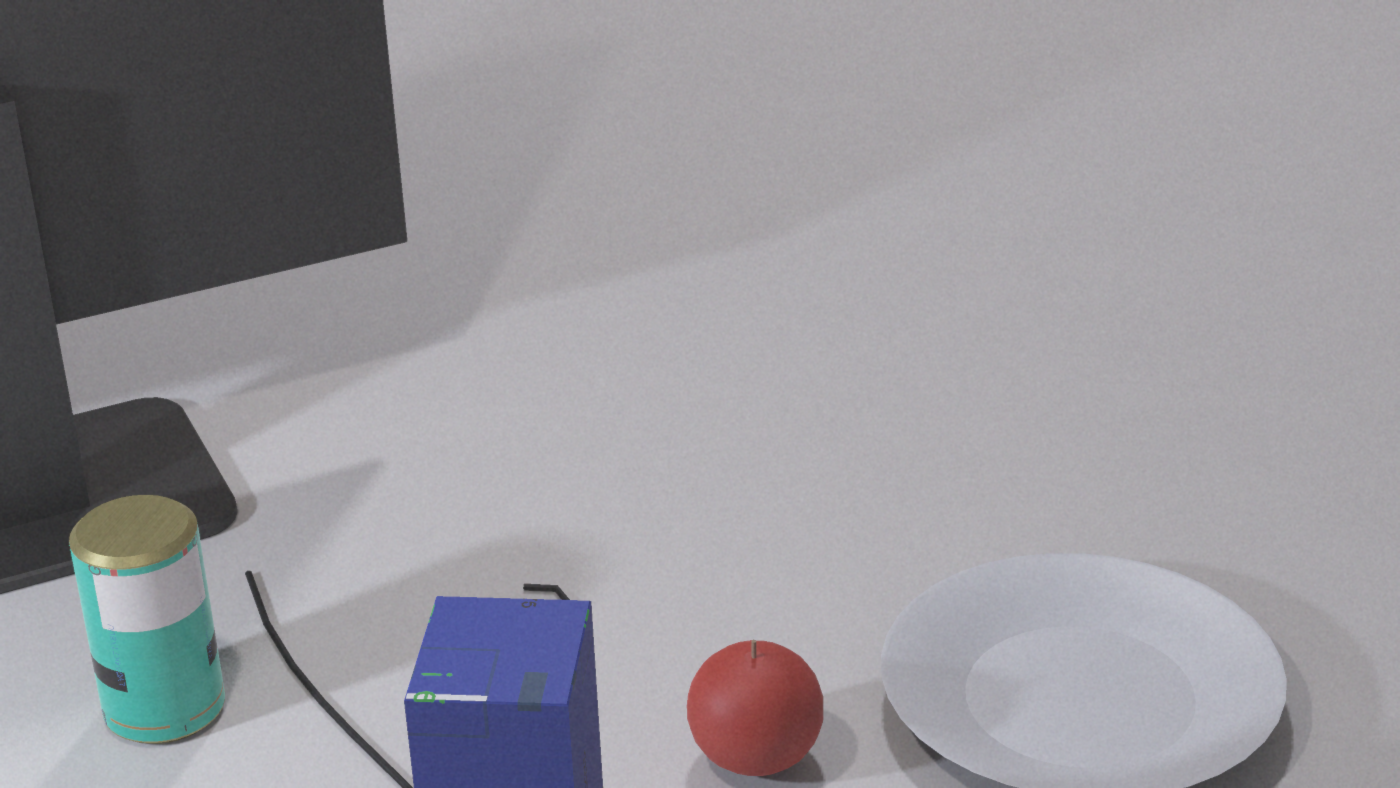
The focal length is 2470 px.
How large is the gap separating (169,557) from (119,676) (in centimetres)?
7.9

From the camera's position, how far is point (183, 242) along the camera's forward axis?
1.486 m

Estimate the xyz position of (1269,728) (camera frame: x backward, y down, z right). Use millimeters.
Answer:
(-1275, 173, 294)

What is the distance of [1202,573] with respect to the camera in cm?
143.3

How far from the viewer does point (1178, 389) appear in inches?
63.41

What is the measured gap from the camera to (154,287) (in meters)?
1.491

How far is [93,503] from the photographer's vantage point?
1513mm

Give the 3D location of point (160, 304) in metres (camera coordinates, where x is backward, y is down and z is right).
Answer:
(-1.751, -0.063, -0.383)

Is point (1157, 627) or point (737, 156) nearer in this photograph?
point (1157, 627)

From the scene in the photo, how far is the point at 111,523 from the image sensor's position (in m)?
1.290

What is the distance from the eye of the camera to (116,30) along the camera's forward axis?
1407 millimetres

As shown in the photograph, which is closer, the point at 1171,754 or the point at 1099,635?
the point at 1171,754

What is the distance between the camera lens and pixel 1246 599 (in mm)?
1410

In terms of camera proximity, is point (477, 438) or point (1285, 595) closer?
point (1285, 595)

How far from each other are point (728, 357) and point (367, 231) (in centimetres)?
27.0

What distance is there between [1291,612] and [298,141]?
25.42 inches

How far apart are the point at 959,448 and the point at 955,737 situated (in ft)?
1.000
